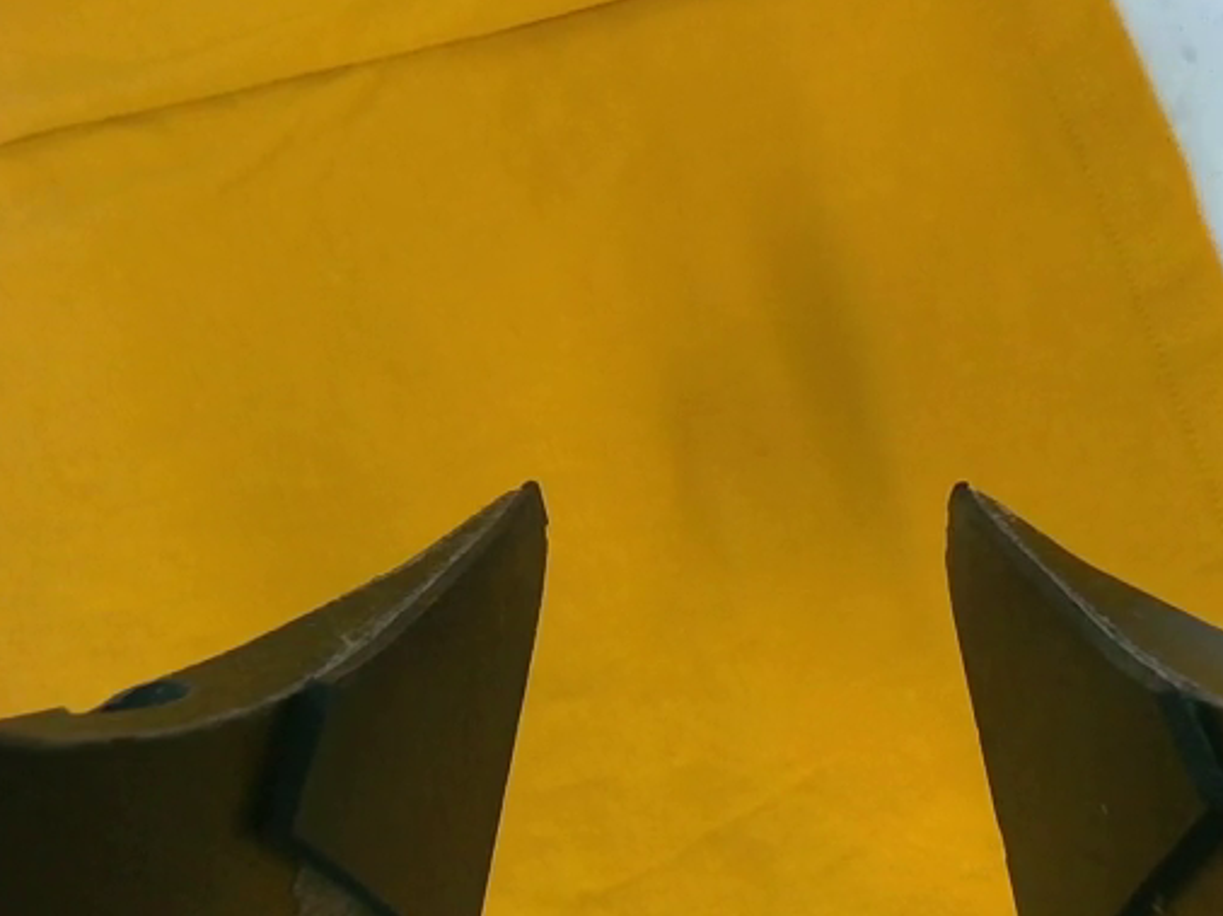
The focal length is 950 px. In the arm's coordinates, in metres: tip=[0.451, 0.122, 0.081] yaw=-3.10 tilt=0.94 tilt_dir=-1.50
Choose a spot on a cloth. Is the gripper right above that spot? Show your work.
Cloth: at (690, 163)
Where the gripper would land: (760, 494)
Gap right in the image ≈ -0.015 m
Gap up in the image ≈ 0.075 m
Image right, in the arm's axes = (cos(yaw), sin(yaw)) = (cos(-3.10), sin(-3.10)) = (-0.999, -0.042)
Image up, in the arm's axes = (-sin(yaw), cos(yaw)) = (0.042, -0.999)
Move = gap right * image right + gap up * image up = -0.015 * (-0.999, -0.042) + 0.075 * (0.042, -0.999) = (0.018, -0.074) m
New position = tip + move = (0.451, 0.122) + (0.018, -0.074) = (0.469, 0.048) m
Distance to move = sqrt(0.018^2 + (-0.074)^2) = 0.076 m
Lined up (within 0.02 m)? 0.076 >= 0.02, so no
